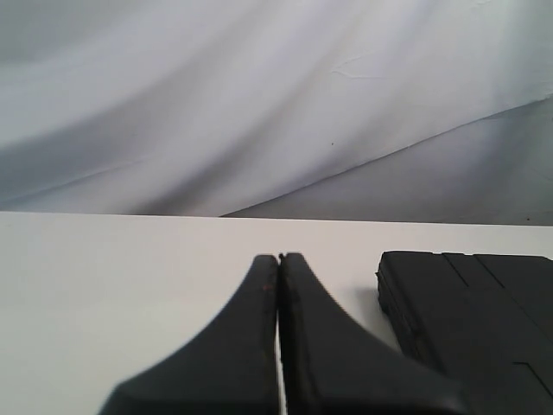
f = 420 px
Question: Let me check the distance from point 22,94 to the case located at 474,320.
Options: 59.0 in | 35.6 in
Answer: 35.6 in

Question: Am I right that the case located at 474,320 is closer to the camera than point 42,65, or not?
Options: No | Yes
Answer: Yes

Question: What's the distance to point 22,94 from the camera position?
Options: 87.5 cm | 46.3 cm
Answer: 87.5 cm

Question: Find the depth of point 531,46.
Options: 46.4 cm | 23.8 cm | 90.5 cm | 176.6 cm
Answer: 90.5 cm

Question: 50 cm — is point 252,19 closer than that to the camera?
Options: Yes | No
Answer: No

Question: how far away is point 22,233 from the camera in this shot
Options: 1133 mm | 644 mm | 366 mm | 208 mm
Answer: 644 mm

